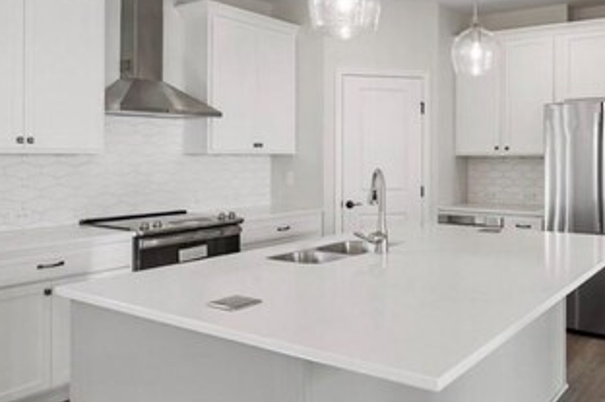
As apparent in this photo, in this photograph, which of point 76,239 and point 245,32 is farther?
point 245,32

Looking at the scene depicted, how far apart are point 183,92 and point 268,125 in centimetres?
74

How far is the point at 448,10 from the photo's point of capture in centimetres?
495

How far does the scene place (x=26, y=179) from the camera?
12.3 ft

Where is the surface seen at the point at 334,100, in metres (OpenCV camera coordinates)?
(0.28, -0.83, 4.82)

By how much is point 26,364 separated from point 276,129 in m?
2.35

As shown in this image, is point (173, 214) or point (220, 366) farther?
point (173, 214)

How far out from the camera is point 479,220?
465 cm

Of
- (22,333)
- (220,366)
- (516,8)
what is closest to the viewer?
(220,366)

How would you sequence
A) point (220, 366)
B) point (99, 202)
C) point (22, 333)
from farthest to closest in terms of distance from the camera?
point (99, 202) > point (22, 333) > point (220, 366)

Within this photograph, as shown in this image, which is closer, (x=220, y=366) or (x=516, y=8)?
(x=220, y=366)

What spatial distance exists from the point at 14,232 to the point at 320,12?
2.36 m

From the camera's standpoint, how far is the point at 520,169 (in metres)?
4.96

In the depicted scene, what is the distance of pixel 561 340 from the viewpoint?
305 centimetres

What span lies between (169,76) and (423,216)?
7.35 ft

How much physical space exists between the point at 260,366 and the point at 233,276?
0.61 meters

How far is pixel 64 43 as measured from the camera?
141 inches

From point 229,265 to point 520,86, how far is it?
321 cm

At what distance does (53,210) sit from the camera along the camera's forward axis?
389 cm

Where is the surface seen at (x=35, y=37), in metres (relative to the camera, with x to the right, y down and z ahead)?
(-1.38, -0.88, 3.46)

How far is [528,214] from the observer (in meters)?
4.38

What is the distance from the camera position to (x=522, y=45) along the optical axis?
179 inches

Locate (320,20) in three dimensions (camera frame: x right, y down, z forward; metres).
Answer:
(0.07, -0.66, 2.15)
